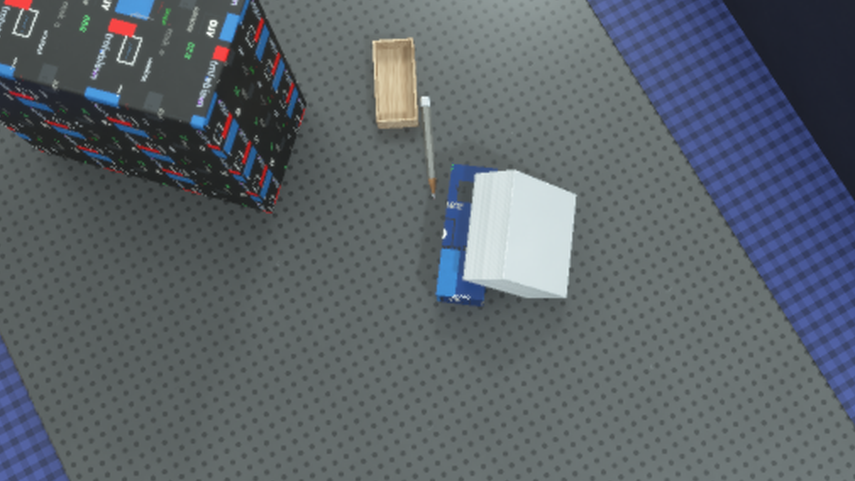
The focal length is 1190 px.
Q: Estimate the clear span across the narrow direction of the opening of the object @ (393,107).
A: 1.2 inches
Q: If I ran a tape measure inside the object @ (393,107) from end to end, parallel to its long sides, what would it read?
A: 2.6 inches
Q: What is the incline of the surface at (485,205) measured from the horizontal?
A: 41°
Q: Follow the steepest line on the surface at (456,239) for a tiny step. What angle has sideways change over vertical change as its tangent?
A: 90°
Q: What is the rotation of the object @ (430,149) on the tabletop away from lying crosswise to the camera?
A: 85°
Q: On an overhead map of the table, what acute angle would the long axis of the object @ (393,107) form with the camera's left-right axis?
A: 87°
